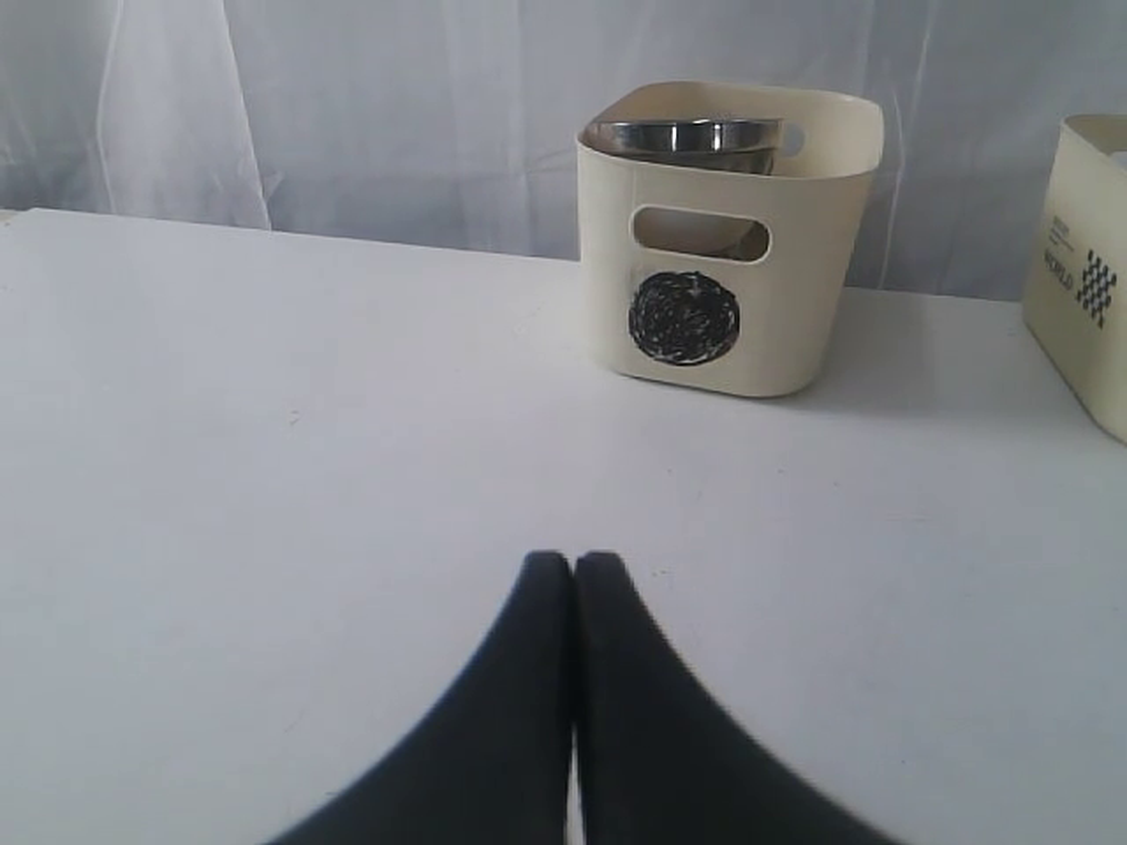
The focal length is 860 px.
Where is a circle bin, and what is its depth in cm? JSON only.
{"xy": [722, 264], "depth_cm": 55.3}
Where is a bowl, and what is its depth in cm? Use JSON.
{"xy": [687, 139], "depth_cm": 69.1}
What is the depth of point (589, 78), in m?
0.798
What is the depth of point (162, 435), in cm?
53.0
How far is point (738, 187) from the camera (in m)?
0.529
